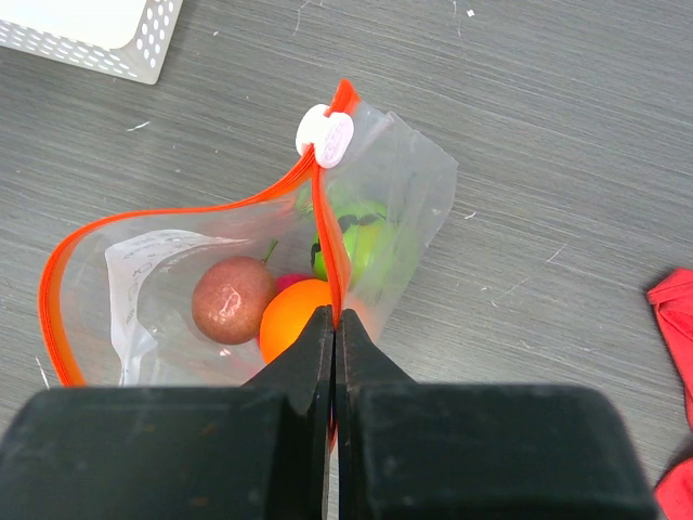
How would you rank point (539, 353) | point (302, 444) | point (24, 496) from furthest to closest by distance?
point (539, 353) > point (302, 444) > point (24, 496)

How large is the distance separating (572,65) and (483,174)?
0.148 meters

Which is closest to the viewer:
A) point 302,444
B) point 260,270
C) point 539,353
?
point 302,444

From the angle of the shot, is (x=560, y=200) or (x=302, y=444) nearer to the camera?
(x=302, y=444)

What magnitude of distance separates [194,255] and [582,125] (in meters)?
0.407

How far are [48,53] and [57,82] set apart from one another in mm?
28

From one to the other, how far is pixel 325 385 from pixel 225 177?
0.372 meters

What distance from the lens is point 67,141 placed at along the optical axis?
16.64 inches

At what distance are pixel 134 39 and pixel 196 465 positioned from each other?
1.349ft

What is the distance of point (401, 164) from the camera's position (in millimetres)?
421

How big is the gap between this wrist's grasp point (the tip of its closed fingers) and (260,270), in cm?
20.7

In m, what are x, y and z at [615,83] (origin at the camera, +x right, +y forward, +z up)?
(0.279, 0.427, 0.184)

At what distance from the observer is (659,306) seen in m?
0.400

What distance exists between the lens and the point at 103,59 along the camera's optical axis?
0.383 m

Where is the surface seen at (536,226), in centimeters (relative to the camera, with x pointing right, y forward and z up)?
(19.3, 41.7, 3.7)

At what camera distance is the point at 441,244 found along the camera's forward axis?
416 mm

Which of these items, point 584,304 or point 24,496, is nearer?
point 24,496

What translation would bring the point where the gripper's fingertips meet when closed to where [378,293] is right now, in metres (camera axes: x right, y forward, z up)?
(0.038, 0.257, -0.009)

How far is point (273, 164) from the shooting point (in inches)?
16.59

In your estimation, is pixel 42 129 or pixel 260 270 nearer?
pixel 260 270

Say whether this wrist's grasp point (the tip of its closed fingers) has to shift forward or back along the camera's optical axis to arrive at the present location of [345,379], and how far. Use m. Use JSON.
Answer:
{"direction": "back", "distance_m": 0.065}

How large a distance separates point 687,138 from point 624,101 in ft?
0.237

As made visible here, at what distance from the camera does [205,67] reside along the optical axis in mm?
428

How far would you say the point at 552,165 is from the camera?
1.383 feet

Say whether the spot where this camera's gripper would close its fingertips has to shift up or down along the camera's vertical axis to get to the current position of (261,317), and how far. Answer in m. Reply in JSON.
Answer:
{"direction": "down", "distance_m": 0.023}

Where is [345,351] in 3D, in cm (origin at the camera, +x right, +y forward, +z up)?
(0.1, 10.0, -2.0)

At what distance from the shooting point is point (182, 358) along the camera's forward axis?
40.4cm
